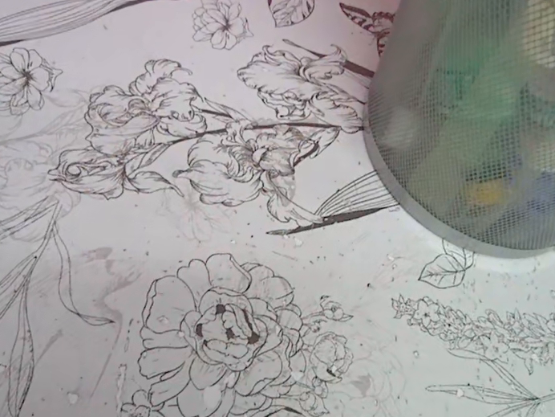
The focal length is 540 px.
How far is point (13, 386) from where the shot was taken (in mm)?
317

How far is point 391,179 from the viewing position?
42.9 cm

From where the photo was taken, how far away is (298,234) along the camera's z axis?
402 mm

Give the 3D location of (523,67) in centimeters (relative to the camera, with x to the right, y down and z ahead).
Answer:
(13.6, -7.3, 29.2)

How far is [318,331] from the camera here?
36.5 centimetres

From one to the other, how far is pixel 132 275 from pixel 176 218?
5.0 cm

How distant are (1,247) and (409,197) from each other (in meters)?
0.289

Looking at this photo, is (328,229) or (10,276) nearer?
(10,276)

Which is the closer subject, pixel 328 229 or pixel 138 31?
pixel 328 229

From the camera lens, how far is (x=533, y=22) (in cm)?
27.3

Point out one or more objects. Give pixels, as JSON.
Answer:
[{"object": "grey mesh bin", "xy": [521, 78]}]

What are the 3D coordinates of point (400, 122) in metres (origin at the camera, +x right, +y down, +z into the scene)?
(0.092, -0.060, 0.399)

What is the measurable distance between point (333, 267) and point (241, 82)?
0.578ft

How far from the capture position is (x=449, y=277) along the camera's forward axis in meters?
0.405

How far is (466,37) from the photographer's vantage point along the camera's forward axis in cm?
31.2

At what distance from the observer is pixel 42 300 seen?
345 millimetres

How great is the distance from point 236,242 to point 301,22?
240 millimetres

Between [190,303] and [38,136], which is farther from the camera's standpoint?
[38,136]
